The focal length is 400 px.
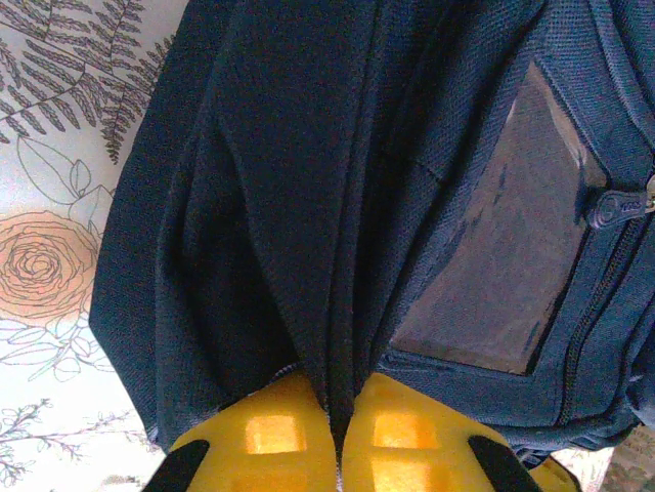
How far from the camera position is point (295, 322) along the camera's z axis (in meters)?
0.09

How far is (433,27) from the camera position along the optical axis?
0.413ft

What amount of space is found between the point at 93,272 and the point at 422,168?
126mm

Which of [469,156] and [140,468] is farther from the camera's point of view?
[140,468]

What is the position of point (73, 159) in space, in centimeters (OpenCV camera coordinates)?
(-9.1, -3.1, 13.9)

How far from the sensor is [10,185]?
13.1cm

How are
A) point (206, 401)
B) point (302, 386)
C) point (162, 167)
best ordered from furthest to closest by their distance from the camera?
point (162, 167), point (206, 401), point (302, 386)

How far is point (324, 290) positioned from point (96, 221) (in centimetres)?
10.7

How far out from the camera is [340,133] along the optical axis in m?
0.10

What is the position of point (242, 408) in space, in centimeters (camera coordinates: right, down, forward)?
(-1.6, 3.0, 7.3)

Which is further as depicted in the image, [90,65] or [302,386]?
[90,65]

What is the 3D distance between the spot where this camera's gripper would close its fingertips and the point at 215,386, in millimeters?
35

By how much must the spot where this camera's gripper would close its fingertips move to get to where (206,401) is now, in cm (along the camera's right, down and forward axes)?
(-3.5, 0.7, 1.2)

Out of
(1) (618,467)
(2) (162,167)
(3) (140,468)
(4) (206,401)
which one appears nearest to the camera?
(4) (206,401)

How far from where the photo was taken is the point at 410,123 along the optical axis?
12.2cm

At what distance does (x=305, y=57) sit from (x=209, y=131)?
0.03 m

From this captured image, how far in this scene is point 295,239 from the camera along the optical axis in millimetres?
94

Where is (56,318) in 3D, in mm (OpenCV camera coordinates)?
(-102, 27, 147)

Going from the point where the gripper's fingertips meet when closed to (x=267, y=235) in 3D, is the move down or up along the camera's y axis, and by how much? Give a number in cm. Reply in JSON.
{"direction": "up", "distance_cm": 3.7}

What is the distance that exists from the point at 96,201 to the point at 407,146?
0.373 feet

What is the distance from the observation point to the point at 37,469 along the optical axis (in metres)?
0.15

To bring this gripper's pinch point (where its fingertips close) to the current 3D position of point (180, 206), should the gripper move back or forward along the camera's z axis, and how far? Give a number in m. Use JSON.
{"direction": "forward", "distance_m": 0.024}

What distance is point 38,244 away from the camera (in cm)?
13.9

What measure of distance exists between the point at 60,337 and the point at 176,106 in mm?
97

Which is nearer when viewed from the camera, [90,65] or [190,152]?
[190,152]

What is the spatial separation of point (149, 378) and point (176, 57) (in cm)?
10.6

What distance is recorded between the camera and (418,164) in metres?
0.12
